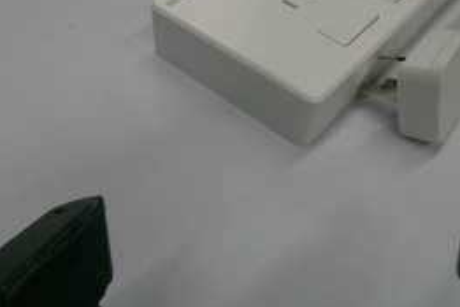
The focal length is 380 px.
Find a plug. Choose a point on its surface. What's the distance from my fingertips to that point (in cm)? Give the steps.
Where the fingertips would meet: at (276, 213), depth ≈ 11.4 cm
Plug: at (434, 85), depth ≈ 13.4 cm
Ahead = object depth − fingertip depth = 13.4 − 11.4 = 2.0 cm
Right of the fingertips ≈ 5.7 cm
Down from the fingertips ≈ -4.4 cm
Distance = √(ahead² + right² + down²) = √(2.0² + 5.7² + (-4.4)²) = 7.5 cm
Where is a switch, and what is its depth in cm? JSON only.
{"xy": [357, 16], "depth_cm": 16.3}
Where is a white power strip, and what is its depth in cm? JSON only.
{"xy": [278, 39], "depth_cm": 15.1}
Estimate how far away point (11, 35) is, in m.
0.18
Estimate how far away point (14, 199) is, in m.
0.13
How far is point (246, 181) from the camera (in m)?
0.14
